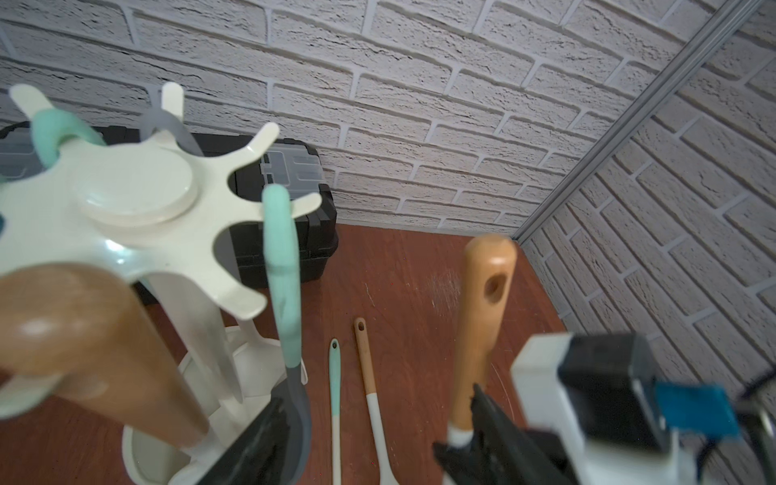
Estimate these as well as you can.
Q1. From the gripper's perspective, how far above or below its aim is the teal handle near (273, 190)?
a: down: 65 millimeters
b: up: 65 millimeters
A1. b

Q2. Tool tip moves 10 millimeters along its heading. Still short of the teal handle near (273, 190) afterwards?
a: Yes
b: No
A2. a

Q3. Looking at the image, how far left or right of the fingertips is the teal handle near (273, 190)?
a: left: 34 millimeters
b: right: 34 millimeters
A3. a

